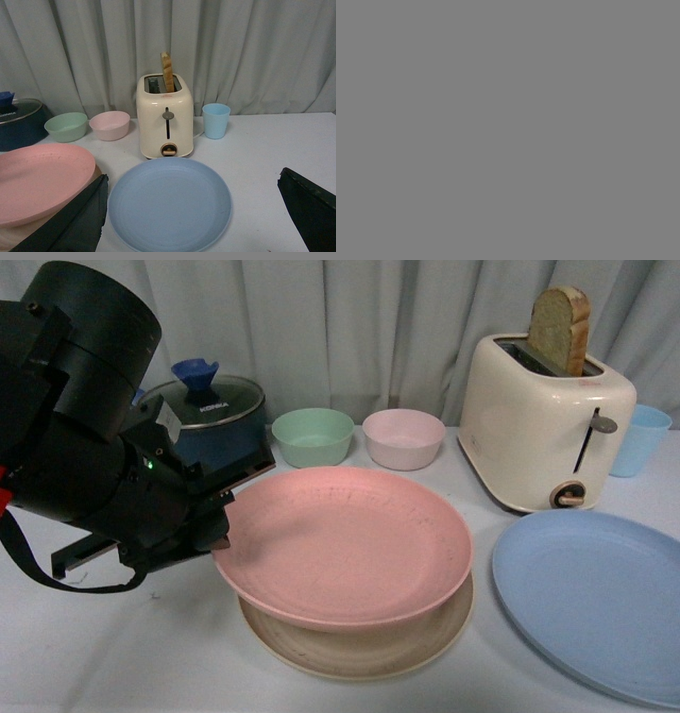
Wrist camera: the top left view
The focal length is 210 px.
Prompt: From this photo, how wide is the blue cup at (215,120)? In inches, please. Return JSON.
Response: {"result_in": 3}

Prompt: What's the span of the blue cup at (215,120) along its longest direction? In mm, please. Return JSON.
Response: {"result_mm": 109}

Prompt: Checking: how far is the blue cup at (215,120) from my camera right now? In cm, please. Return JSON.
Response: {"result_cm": 56}

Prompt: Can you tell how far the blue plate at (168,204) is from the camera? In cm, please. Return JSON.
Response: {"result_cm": 40}

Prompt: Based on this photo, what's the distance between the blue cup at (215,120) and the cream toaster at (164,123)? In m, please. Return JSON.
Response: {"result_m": 0.18}

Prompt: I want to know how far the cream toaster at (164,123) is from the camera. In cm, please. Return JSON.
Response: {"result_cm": 45}

